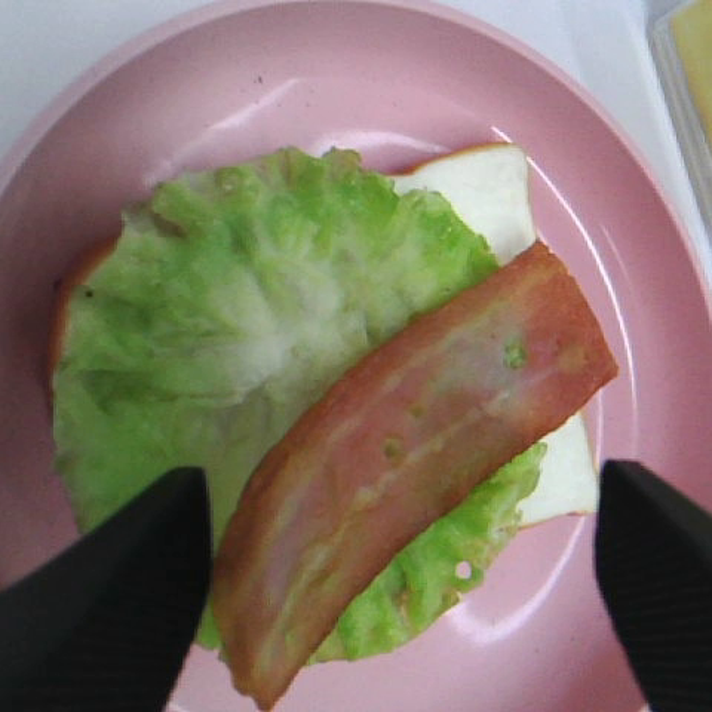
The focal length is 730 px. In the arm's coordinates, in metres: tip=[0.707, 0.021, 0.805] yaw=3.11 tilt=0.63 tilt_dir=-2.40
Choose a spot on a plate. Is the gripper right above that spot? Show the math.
Plate: pixel (401, 82)
Going straight down, the gripper lands at: (332, 489)
Error right in the image ≈ 0.034 m
Error up in the image ≈ 0.102 m
Image right, in the arm's axes = (cos(yaw), sin(yaw)) = (cos(3.11), sin(3.11)) = (-1.000, 0.032)
Image up, in the arm's axes = (-sin(yaw), cos(yaw)) = (-0.032, -1.000)
Move = error right × image right + error up × image up = 0.034 × (-1.000, 0.032) + 0.102 × (-0.032, -1.000) = (-0.037, -0.101) m
New position = tip + move = (0.707, 0.021) + (-0.037, -0.101) = (0.670, -0.080) m
Distance to move = √((-0.037)² + (-0.101)²) = 0.108 m
Lined up (within 0.02 m)? 0.108 ≥ 0.02, so no
